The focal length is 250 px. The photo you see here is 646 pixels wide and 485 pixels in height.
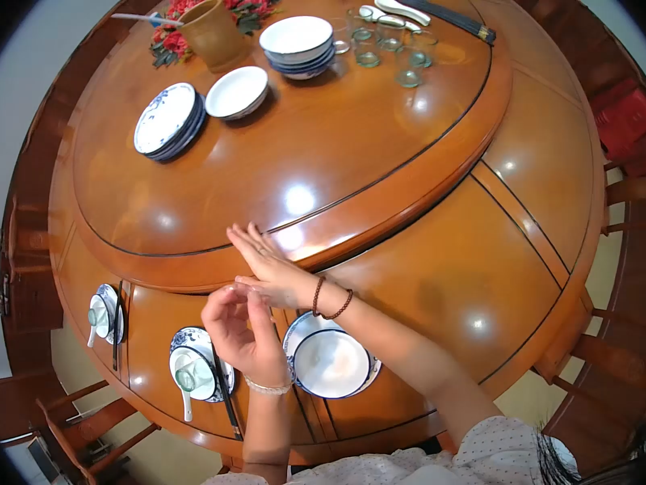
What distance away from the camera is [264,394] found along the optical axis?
21.4 cm

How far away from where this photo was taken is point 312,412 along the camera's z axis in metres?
0.38

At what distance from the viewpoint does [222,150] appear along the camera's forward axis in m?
0.40

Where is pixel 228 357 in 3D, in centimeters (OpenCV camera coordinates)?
(-8.0, 9.7, 18.3)

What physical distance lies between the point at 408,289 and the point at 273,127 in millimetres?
349

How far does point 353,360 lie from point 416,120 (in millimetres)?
395

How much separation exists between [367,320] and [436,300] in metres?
0.17

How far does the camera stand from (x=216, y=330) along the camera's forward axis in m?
0.18

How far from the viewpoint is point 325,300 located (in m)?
0.27

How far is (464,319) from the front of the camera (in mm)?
350

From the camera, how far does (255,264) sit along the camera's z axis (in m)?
0.28

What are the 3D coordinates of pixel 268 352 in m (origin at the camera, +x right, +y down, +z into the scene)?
(-0.047, 0.093, 0.194)

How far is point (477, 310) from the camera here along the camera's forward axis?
0.35m

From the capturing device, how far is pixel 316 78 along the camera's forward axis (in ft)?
1.22

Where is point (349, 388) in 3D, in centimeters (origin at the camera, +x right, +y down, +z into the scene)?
(3.9, 22.4, 33.2)
